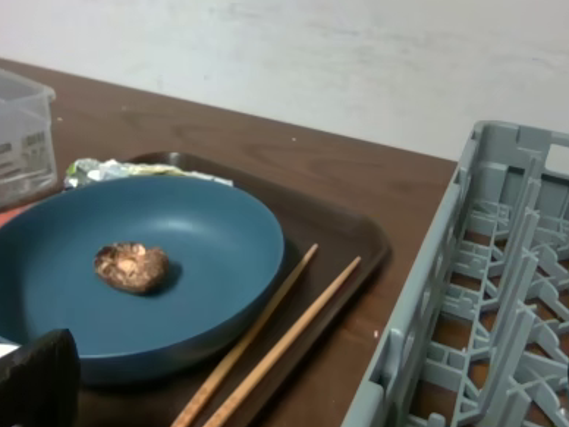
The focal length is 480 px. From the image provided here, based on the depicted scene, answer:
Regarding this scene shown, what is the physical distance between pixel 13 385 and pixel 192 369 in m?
0.241

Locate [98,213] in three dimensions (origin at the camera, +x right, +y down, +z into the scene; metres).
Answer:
(-0.151, -0.001, 0.406)

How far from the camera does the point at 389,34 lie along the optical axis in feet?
1.854

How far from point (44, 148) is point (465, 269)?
0.404m

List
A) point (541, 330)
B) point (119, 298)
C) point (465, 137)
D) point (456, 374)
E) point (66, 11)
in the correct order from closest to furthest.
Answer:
point (456, 374) → point (541, 330) → point (119, 298) → point (465, 137) → point (66, 11)

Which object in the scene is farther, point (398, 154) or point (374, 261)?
point (398, 154)

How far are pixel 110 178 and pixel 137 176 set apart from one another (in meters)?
0.050

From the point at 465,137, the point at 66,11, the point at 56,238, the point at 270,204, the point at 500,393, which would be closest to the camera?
the point at 500,393

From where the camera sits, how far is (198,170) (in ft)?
1.768

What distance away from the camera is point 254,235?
381mm

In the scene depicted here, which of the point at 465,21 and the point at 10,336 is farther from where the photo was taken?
the point at 465,21

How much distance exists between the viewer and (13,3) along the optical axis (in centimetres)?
83.4

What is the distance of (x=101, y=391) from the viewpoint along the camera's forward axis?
0.294 m

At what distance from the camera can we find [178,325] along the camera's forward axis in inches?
13.27

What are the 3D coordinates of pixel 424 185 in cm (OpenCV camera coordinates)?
(16.3, -3.2, 54.0)

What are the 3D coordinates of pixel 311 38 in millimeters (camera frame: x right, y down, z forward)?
(36, -228, 613)

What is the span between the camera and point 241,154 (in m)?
0.592

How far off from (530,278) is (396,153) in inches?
14.11

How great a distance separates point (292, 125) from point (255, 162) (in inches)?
5.32

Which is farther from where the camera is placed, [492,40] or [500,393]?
[492,40]

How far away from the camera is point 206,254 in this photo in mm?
397

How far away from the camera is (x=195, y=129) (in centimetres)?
65.2

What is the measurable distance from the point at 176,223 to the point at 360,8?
35.1 cm
